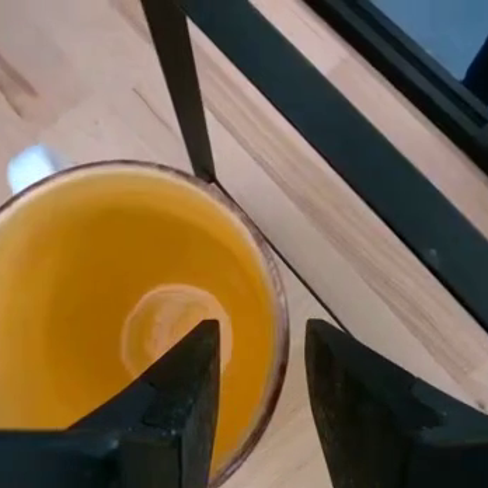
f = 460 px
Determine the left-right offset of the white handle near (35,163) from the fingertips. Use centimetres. Left: 12.5 cm.
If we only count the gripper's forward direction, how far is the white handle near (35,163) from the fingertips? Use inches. About 7.5 in.
